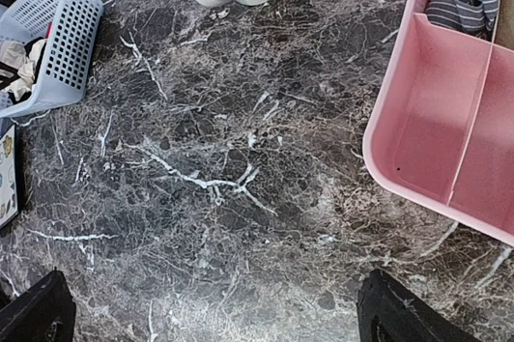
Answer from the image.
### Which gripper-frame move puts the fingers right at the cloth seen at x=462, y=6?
167 millimeters right, 98 millimeters up and 130 millimeters forward

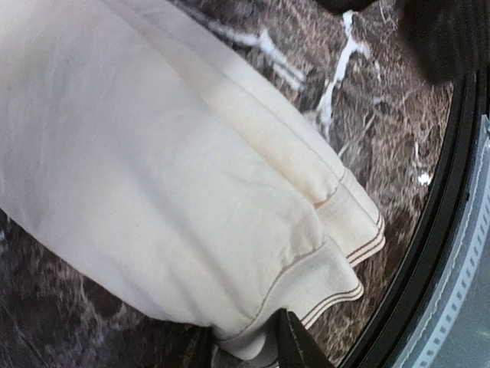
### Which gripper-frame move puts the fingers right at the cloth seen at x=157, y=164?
29 millimeters left, 59 millimeters up and 17 millimeters forward

